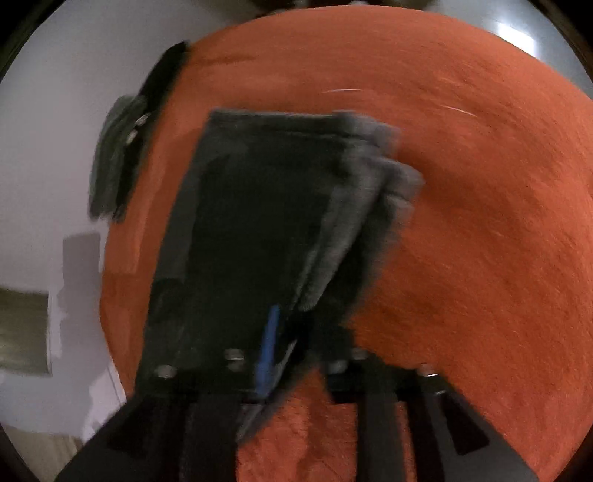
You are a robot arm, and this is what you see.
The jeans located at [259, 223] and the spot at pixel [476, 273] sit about 14 cm from each other.
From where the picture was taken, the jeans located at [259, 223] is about 16 cm away.
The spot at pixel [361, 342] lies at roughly 12 cm from the camera.
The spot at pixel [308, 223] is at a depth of 14 cm.
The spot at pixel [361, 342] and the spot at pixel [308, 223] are 8 cm apart.
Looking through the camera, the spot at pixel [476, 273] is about 9 cm away.
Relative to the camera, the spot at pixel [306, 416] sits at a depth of 14 cm.
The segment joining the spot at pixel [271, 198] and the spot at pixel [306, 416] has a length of 17 cm.
